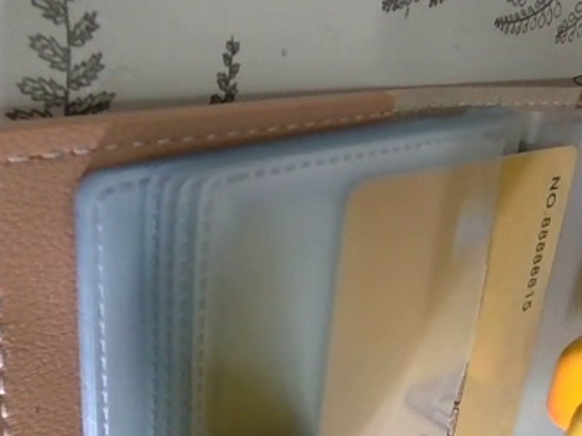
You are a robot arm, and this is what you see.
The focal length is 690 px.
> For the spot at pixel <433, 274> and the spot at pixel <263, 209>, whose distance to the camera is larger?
It would be the spot at pixel <433, 274>.
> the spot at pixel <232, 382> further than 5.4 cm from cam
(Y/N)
Y
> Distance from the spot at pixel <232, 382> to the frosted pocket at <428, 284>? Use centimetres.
Close to 4 cm.
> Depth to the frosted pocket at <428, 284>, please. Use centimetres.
Around 10 cm.
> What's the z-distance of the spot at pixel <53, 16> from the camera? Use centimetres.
The camera is 7 cm from the spot at pixel <53, 16>.
